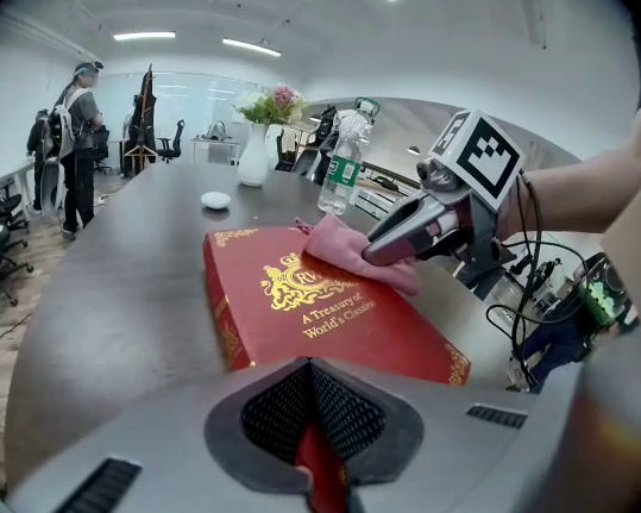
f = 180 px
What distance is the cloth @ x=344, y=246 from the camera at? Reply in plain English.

The distance between the lens and the cloth @ x=344, y=246 is 7.8in.

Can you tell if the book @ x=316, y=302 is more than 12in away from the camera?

no

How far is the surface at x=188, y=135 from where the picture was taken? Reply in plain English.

From the lens, the surface at x=188, y=135 is about 120.9in away.

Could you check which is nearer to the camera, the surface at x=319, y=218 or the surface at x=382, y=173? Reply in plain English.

Of the surface at x=382, y=173 and the surface at x=319, y=218, the one nearer the lens is the surface at x=319, y=218.

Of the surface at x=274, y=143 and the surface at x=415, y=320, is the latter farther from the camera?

no

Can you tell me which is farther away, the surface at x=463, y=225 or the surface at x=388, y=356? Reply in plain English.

Between the surface at x=388, y=356 and the surface at x=463, y=225, the one that lies farther from the camera is the surface at x=463, y=225.

